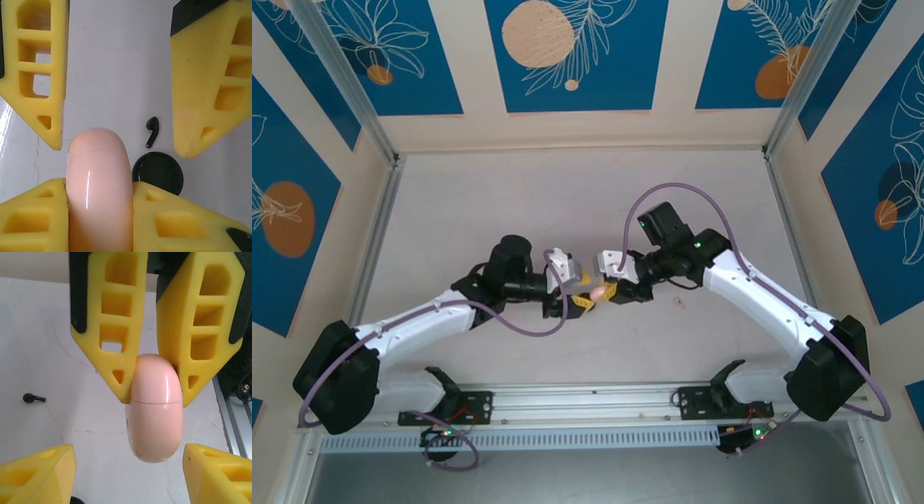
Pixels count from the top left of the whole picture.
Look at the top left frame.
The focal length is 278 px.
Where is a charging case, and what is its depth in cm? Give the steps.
Pixel: (158, 173)
Opposite edges: (135, 163), (182, 178)
Size in pixels = sqrt((182 - 135)**2 + (178 - 163)**2) = 49 px
Physical size ~ 4.8 cm
Depth = focal length * physical size / size in pixels = 278 * 4.8 / 49 = 27.2 cm
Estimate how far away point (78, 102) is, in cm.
30.4
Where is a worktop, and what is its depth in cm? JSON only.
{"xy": [107, 54], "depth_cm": 32.8}
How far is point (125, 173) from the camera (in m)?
0.079
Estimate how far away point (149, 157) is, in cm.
26.7
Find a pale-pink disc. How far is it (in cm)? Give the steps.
Pixel: (99, 164)
Opposite edges: (68, 196), (132, 196)
Size in pixels = 132 - 68 = 64 px
Physical size ~ 1.8 cm
Depth = focal length * physical size / size in pixels = 278 * 1.8 / 64 = 7.8 cm
